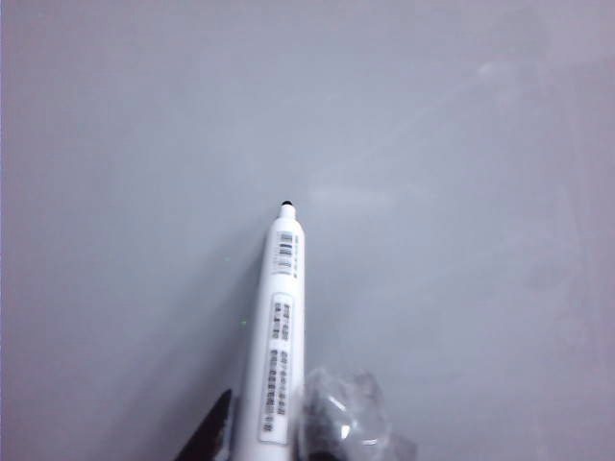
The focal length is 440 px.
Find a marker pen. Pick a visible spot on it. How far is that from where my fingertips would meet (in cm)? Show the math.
Where the fingertips would meet: at (272, 399), depth ≈ 9.6 cm
Marker pen: at (277, 336), depth ≈ 11.4 cm
Ahead = object depth - fingertip depth = 11.4 - 9.6 = 1.8 cm
Right of the fingertips ≈ 0.0 cm
Down from the fingertips ≈ -0.9 cm
Total distance = sqrt(ahead^2 + right^2 + down^2) = sqrt(1.8^2 + 0.0^2 + (-0.9)^2) = 2.0 cm
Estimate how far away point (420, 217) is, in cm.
17.0
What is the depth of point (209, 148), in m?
0.169
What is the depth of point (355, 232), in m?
0.171
